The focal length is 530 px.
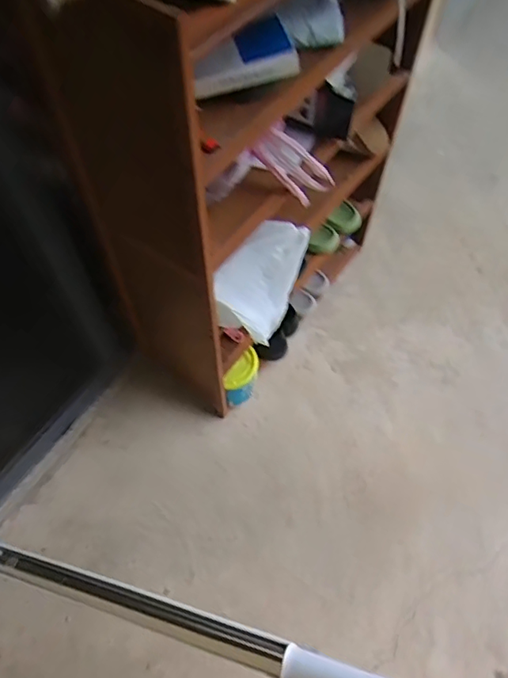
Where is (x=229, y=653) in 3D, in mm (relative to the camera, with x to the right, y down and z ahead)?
(-24, 314, 526)

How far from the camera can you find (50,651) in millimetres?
1098

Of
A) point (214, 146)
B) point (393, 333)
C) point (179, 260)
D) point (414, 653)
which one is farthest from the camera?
point (393, 333)

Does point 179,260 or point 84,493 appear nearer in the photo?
point 179,260

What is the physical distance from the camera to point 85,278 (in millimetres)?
1055

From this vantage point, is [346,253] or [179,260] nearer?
[179,260]

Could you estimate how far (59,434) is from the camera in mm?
1263

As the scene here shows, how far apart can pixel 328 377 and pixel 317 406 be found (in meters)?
0.099

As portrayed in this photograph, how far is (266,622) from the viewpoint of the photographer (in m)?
1.117

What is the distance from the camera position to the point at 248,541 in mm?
1183

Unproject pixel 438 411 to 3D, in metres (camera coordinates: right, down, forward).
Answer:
(0.468, 0.183, 1.333)

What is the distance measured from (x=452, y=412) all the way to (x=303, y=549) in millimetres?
504

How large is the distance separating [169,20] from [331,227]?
0.906 metres

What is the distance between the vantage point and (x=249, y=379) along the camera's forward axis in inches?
50.47

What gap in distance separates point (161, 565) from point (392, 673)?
0.526 metres

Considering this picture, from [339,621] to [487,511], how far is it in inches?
16.76

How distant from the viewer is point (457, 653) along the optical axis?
1073 millimetres

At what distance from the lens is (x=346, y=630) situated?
109.0cm

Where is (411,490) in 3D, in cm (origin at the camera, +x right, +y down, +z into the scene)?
(37.1, 35.8, 124.3)

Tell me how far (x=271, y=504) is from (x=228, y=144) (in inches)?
32.14

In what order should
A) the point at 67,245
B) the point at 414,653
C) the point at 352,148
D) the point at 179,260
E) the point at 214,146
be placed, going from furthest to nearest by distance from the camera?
the point at 352,148, the point at 414,653, the point at 67,245, the point at 179,260, the point at 214,146

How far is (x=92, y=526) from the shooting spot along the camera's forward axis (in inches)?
47.45
